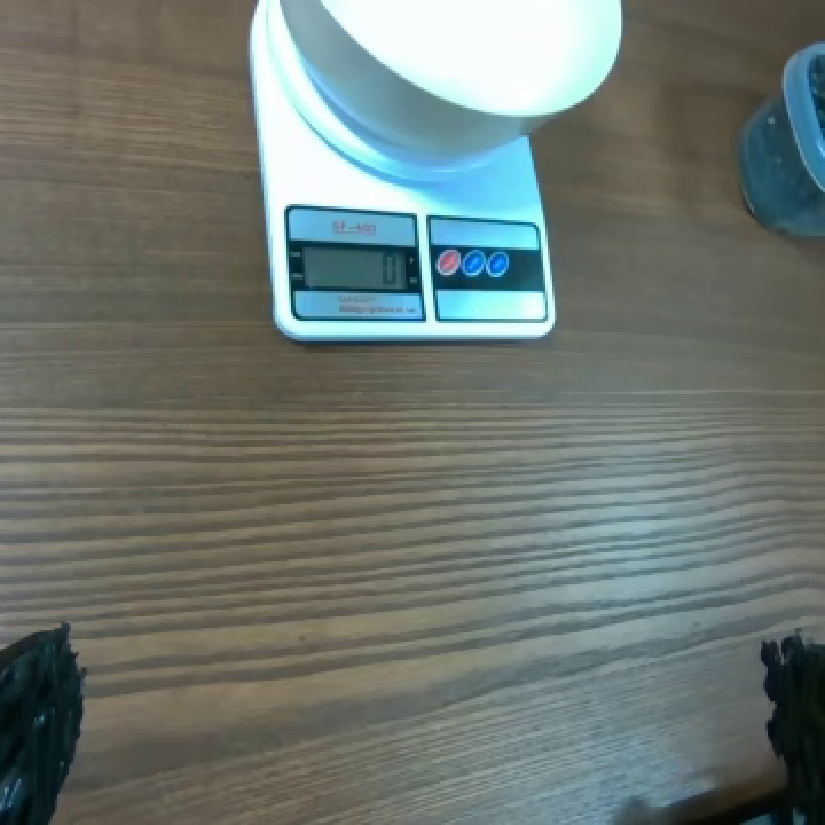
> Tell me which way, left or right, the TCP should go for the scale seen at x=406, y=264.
Left
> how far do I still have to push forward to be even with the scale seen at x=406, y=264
Around 0.293 m
